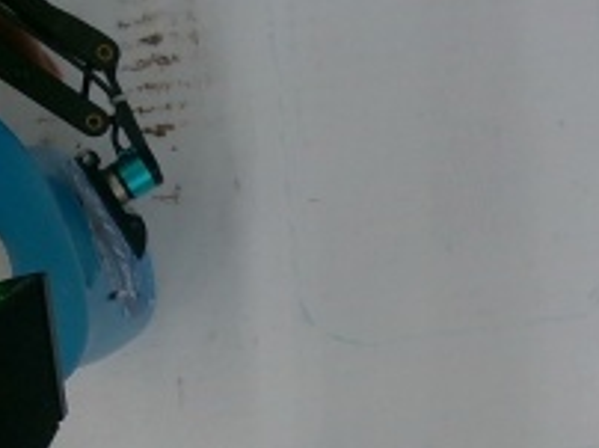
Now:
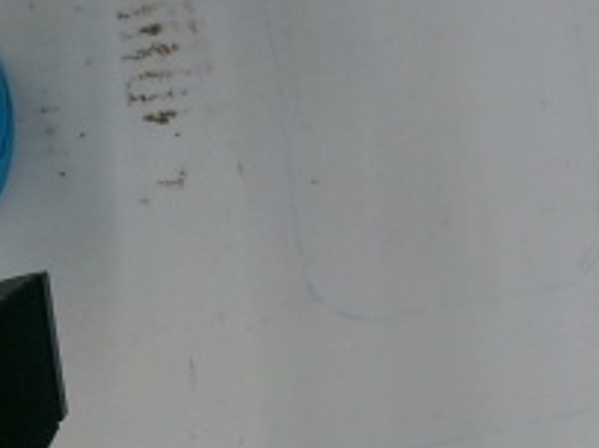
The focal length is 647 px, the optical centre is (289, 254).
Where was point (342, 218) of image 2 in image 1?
[340, 238]
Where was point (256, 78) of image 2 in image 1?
[257, 92]
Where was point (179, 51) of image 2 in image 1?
[179, 63]
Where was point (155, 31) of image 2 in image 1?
[155, 41]
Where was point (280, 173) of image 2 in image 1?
[278, 190]
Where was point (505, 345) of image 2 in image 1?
[506, 376]
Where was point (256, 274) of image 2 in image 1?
[249, 293]
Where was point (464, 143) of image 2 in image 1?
[473, 164]
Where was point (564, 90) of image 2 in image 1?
[585, 110]
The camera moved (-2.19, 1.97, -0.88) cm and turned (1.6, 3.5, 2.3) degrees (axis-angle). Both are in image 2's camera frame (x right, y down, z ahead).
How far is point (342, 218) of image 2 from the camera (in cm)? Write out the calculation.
In image 1: (340, 238)
Lens distortion: small
Without the rotation = (340, 238) rotated by (-1.6, -3.5, -2.3) degrees = (300, 255)
Parallax in x = 300 - 342 = -42 px
Pixels from centre = 300 - 289 = 11 px
Depth = (focal length · move right - pixels from centre · move ahead) / parallax = (647 · (-2.19) - 11 · (-0.88)) / (-42) = (-1416.93 - (-9.68)) / (-42) = -1407.25 / (-42) = 33.5 cm
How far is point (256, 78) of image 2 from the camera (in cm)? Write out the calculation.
In image 1: (257, 92)
Lens distortion: small
Without the rotation = (257, 92) rotated by (-1.6, -3.5, -2.3) degrees = (211, 112)
Parallax in x = 211 - 256 = -45 px
Pixels from centre = 211 - 289 = -78 px
Depth = (focal length · move right - pixels from centre · move ahead) / parallax = (647 · (-2.19) - (-78) · (-0.88)) / (-45) = (-1416.93 - 68.64) / (-45) = -1485.57 / (-45) = 33.0 cm
